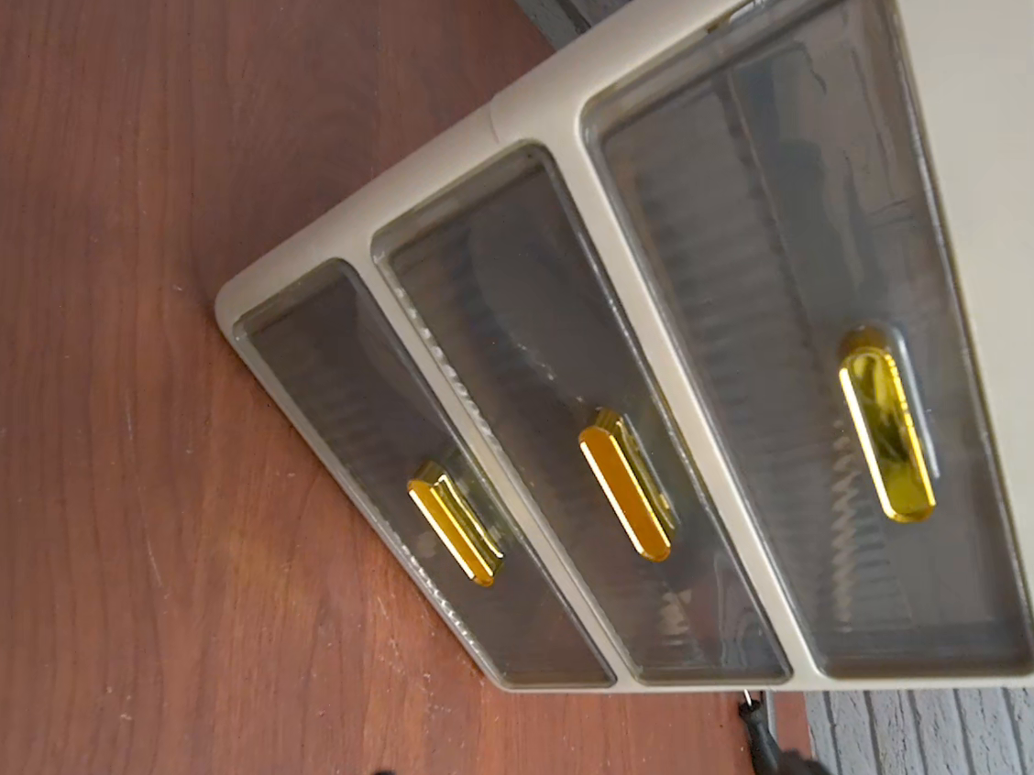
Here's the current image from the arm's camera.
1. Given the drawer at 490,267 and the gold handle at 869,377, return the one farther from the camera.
The drawer
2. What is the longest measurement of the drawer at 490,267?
188 millimeters
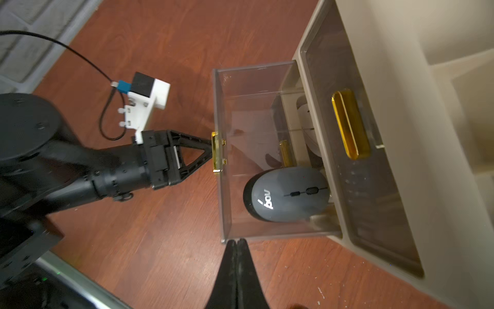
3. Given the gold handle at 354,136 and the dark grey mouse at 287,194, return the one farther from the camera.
The dark grey mouse
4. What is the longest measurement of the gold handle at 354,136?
52 millimeters
